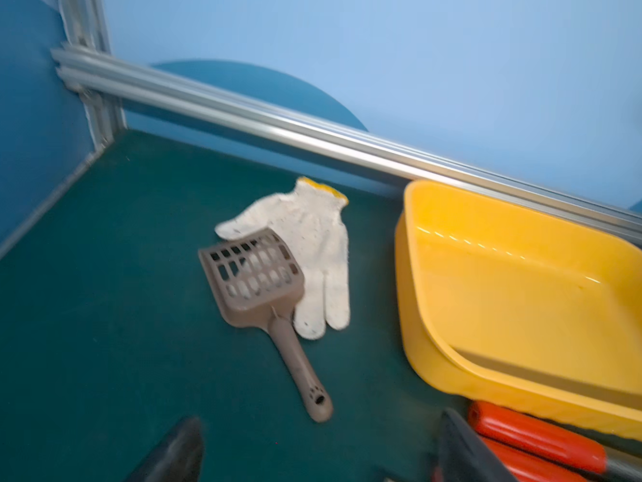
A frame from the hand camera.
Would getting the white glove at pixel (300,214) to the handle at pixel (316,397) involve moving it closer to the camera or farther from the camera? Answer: Closer
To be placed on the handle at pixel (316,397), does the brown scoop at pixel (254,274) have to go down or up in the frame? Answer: Down
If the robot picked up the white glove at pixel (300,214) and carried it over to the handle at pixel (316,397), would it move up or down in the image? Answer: Down
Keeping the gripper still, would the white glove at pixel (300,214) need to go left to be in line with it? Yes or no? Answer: No
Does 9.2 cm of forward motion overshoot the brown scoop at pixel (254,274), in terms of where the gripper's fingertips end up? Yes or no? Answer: No
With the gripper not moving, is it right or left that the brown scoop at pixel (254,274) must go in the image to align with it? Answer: Right
